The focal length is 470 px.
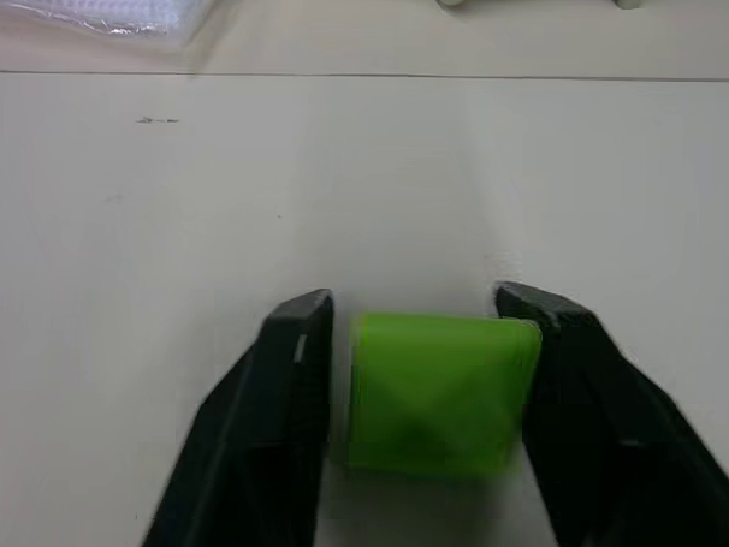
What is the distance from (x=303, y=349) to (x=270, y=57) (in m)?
0.12

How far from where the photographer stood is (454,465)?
0.08m

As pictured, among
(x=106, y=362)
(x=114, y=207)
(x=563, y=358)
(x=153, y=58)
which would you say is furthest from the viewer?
(x=153, y=58)

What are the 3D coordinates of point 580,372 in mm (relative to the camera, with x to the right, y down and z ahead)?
(31, 14, 67)

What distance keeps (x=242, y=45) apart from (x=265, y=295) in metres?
0.10

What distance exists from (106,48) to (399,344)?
0.15m

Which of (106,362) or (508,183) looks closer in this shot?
(106,362)

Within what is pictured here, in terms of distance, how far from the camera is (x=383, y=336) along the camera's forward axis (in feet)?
0.25

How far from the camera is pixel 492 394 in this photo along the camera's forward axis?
77 millimetres

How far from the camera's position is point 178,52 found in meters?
0.16

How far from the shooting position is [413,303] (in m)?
0.10

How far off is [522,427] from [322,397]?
0.118ft

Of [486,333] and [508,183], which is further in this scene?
[508,183]

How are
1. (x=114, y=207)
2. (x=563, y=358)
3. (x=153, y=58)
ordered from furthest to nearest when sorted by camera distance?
(x=153, y=58), (x=114, y=207), (x=563, y=358)

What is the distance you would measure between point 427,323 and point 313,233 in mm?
48

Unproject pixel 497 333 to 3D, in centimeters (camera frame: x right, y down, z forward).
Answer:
(2.1, 1.0, 7.6)

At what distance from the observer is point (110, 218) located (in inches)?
4.65

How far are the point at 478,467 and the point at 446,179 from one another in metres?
0.07

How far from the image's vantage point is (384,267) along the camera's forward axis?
0.363 ft

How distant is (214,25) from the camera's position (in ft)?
0.55

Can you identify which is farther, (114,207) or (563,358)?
(114,207)

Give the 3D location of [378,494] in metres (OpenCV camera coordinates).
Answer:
(0.002, 0.039, 0.082)

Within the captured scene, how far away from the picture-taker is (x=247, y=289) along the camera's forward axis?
4.22 inches
